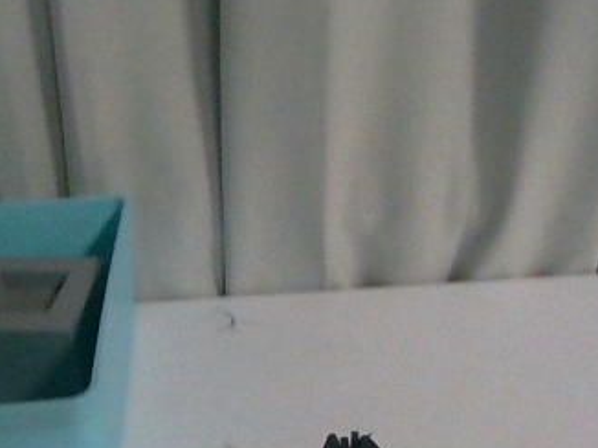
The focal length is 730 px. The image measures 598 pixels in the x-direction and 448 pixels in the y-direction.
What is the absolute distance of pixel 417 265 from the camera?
2.075ft

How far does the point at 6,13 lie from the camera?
474mm

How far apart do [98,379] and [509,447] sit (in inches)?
10.54

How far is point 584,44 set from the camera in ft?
1.759

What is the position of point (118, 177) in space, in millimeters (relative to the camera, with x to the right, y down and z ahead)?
(-135, -34, 544)

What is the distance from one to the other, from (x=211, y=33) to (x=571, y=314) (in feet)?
1.177

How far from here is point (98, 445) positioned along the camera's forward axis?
1.231 ft

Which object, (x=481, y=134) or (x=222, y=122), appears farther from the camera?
(x=481, y=134)

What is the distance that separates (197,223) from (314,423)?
187mm

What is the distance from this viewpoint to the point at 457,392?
51.4 centimetres

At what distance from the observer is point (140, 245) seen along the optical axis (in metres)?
0.579

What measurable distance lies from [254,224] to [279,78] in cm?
12.4

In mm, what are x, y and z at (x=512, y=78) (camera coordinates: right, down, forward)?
(156, -106, 555)

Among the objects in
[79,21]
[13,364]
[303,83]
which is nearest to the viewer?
[13,364]

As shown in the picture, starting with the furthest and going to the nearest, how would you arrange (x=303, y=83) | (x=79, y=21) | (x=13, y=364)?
(x=303, y=83) → (x=79, y=21) → (x=13, y=364)

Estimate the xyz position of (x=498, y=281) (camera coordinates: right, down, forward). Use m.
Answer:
(0.173, 0.051, 0.643)

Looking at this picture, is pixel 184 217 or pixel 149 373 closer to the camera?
pixel 149 373

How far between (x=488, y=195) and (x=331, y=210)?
0.134 meters

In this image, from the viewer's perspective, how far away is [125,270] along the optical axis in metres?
0.521

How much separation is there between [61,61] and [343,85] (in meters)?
0.194

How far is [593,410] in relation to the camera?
1.633 ft

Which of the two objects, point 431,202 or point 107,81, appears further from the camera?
point 431,202

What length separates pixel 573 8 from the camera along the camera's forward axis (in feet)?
1.712
